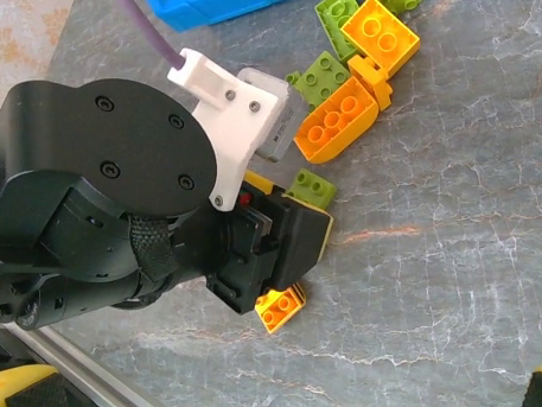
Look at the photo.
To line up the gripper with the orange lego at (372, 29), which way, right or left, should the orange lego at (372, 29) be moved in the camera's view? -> Left.
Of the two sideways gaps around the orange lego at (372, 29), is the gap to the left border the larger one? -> Yes.
